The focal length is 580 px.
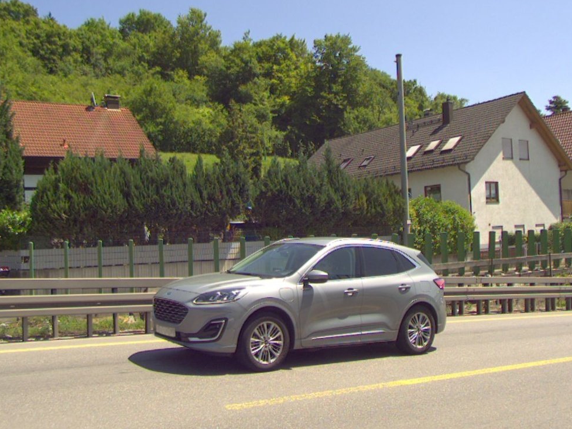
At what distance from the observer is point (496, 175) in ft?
128

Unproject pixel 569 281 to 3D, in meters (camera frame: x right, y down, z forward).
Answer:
(8.02, 1.88, 17.33)

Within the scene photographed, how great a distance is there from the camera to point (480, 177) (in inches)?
1483

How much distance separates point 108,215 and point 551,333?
13.3 meters

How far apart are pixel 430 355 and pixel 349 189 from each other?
16.7 meters

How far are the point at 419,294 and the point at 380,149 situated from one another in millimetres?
35359

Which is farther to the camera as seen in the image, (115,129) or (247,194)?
(115,129)

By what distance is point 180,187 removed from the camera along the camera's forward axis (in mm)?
19979

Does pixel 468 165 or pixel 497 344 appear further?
pixel 468 165

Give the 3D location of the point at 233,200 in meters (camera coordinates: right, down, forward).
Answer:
(-1.98, -0.49, 21.26)

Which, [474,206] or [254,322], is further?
[474,206]

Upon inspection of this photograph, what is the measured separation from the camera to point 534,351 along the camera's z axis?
8674 millimetres

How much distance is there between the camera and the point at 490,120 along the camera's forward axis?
37.9 metres

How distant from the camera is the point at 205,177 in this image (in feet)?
68.6

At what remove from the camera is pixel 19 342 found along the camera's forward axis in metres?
7.95

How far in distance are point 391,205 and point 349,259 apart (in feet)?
56.9

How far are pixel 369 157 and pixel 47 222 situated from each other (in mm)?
29453

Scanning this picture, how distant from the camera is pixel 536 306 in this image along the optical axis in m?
16.2

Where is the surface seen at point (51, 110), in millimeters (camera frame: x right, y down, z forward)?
(-13720, -5839, 32810)

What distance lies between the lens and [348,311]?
25.5ft

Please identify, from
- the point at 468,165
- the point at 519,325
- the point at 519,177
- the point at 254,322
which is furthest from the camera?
the point at 519,177

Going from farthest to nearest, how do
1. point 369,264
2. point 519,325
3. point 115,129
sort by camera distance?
1. point 115,129
2. point 519,325
3. point 369,264

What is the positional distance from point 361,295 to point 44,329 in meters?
5.07
